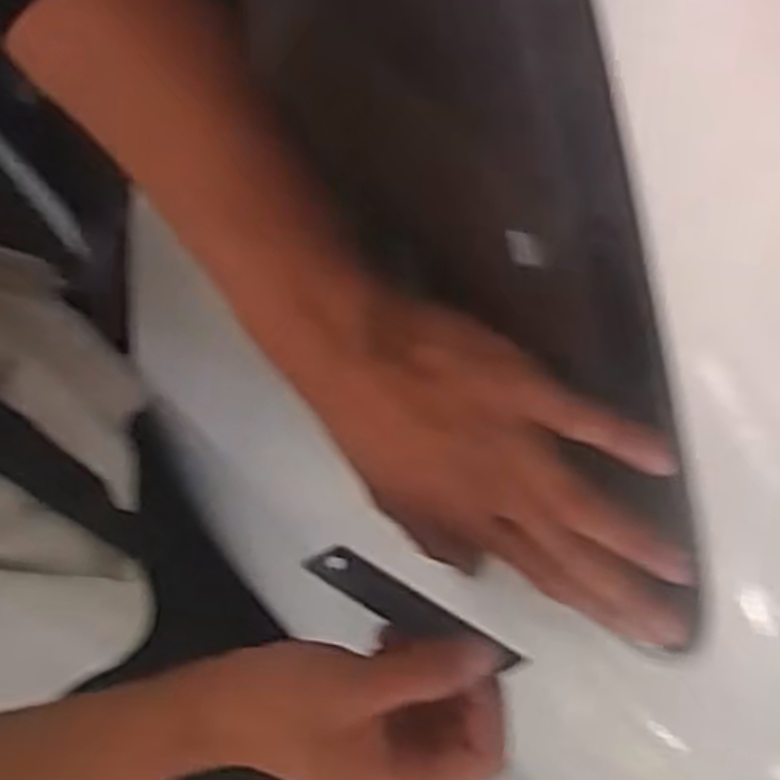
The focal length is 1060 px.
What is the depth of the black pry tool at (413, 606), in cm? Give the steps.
Opposite edges: (312, 556), (504, 674)
Physical size parallel to the image plane: about 9.2 cm
Size in pixels = sqrt((504 - 312)^2 + (674 - 556)^2) = 225 px
Depth = focal length * physical size / size in pixels = 1060 * 9.2 / 225 = 43.3 cm
